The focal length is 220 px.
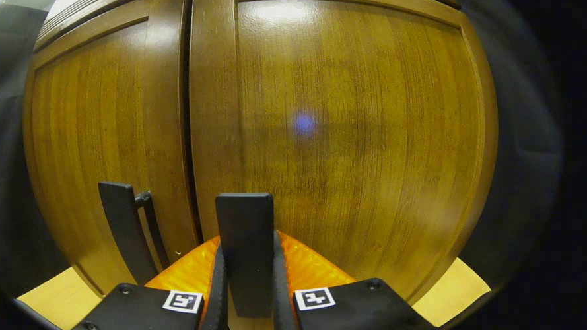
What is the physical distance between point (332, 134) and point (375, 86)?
4.7 cm

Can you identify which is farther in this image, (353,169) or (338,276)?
(353,169)

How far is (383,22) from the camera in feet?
0.361

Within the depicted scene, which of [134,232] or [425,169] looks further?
[425,169]

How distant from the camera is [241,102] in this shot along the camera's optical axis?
11.7 centimetres

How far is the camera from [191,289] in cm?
7.1

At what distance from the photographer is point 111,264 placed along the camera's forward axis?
0.484 feet

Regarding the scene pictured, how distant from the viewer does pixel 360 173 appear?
5.37 inches

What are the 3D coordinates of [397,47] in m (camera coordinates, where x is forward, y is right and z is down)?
(0.116, 0.081, -0.089)

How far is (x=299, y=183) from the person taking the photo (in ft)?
0.441

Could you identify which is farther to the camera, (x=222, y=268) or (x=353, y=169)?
(x=353, y=169)

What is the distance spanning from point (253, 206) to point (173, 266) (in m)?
0.059

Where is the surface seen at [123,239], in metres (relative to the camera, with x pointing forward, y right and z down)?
(0.095, -0.103, 0.059)

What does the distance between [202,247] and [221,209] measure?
0.126 feet

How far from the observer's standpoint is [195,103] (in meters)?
0.113

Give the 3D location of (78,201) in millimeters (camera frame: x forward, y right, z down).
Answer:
(125, -207, 52)

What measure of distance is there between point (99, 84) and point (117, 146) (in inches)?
2.47

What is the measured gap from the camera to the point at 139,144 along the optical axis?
11.7cm

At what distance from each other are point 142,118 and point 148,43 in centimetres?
6.1

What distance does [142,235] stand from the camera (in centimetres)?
9.8

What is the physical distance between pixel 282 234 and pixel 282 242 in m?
0.011
